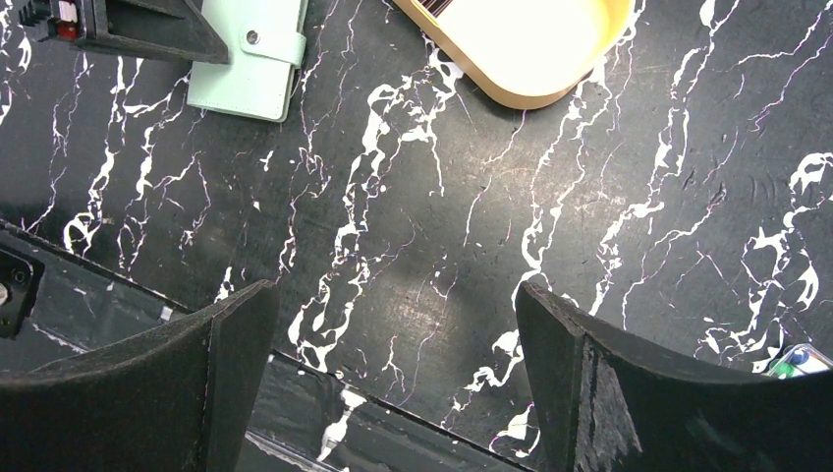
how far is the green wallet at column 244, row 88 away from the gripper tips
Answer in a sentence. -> The gap from the gripper tips to the green wallet at column 244, row 88 is around 228 millimetres.
